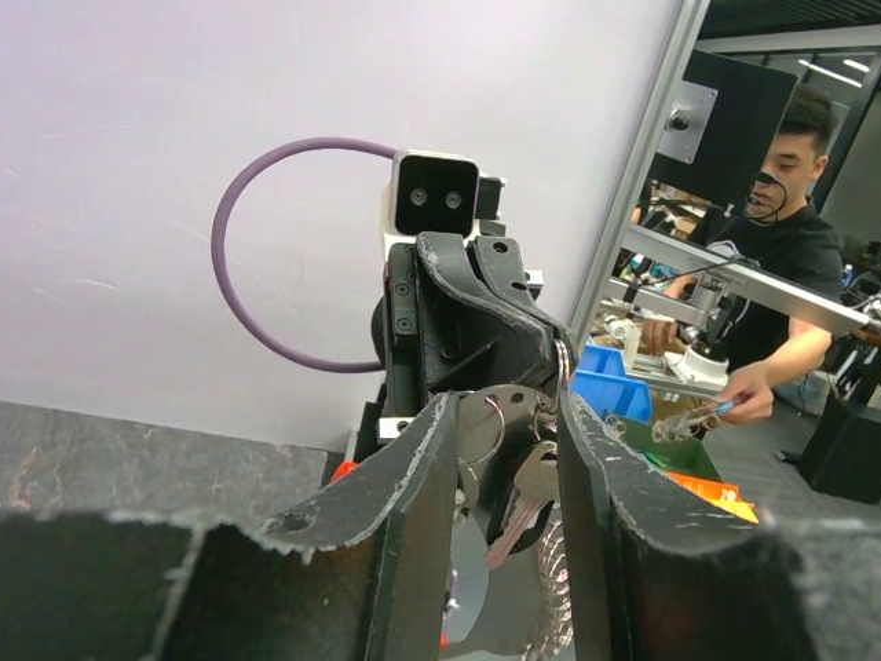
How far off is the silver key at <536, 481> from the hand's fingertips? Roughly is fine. 5 centimeters.
